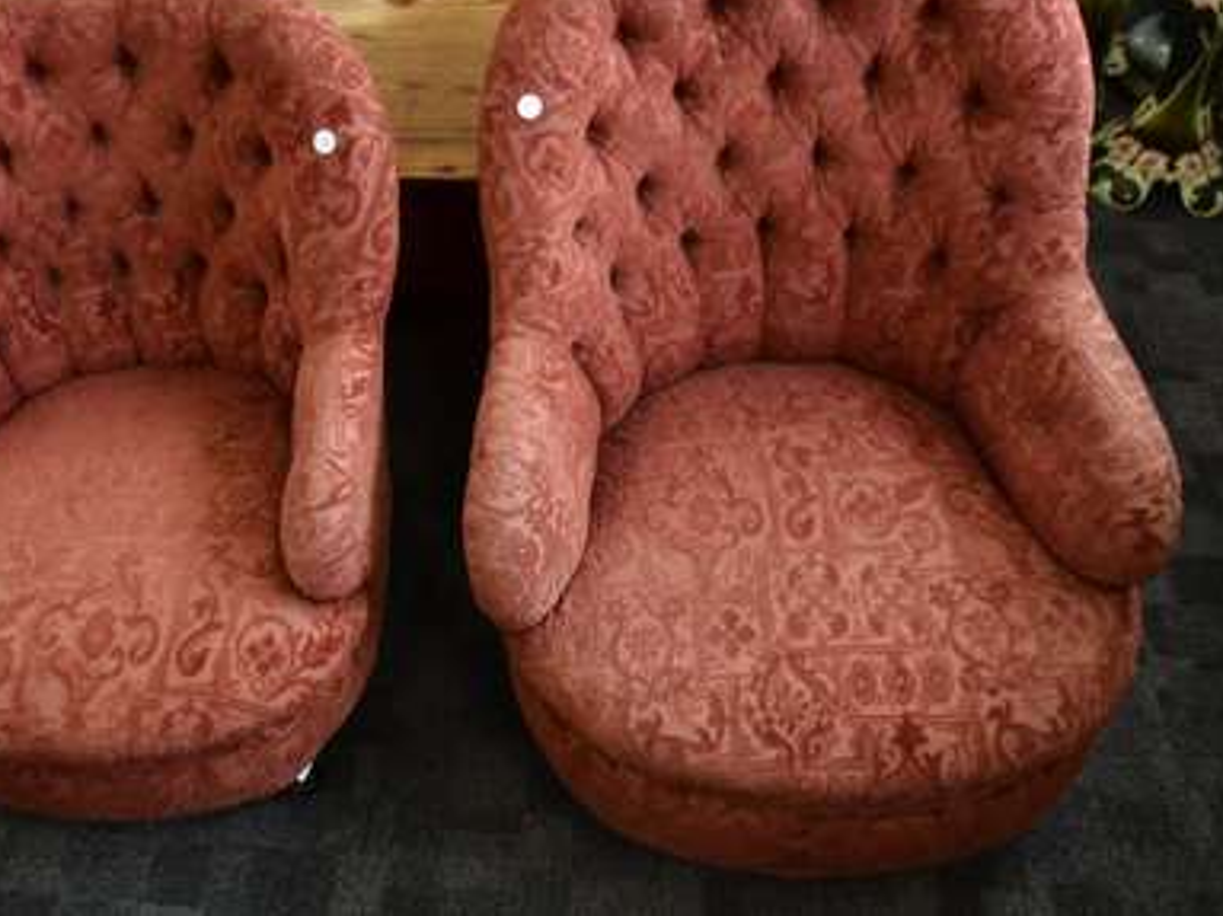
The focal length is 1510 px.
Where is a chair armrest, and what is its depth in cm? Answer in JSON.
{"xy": [1074, 435], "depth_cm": 127.8}
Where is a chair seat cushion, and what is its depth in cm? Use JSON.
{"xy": [819, 608], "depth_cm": 128.5}
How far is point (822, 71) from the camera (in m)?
1.359
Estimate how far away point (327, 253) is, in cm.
138.3
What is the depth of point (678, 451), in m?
1.418
